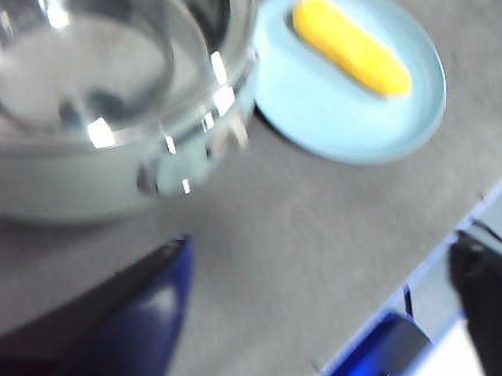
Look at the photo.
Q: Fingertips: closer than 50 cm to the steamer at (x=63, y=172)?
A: yes
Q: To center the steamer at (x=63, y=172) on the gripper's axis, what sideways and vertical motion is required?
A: left: 14.3 cm, down: 4.4 cm
